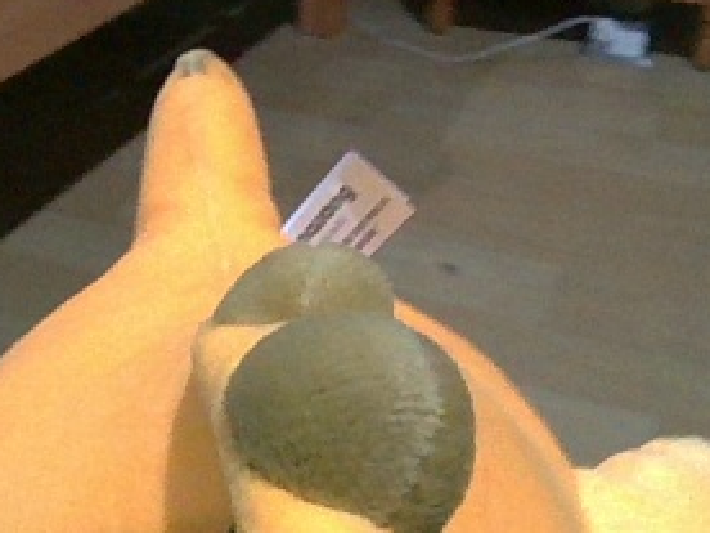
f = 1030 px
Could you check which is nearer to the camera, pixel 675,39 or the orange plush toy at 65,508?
orange plush toy at 65,508

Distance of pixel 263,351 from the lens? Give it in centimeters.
8.0

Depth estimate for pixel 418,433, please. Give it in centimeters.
7.6

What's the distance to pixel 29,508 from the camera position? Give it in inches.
5.3

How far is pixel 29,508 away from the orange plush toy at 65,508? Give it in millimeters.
7

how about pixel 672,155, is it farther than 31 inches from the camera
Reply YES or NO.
YES

